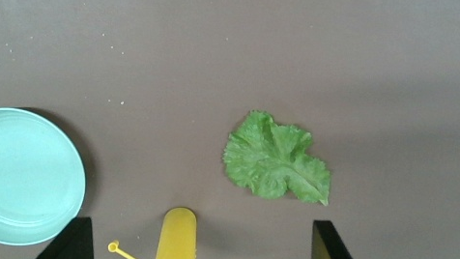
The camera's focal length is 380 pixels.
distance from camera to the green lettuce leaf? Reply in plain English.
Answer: It's about 522 mm away.
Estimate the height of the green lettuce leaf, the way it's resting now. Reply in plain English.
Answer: Its top is 20 mm up.
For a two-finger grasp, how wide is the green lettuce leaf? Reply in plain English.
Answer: Around 108 mm, I'd say.
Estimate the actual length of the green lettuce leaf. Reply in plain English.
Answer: I'd guess 157 mm.
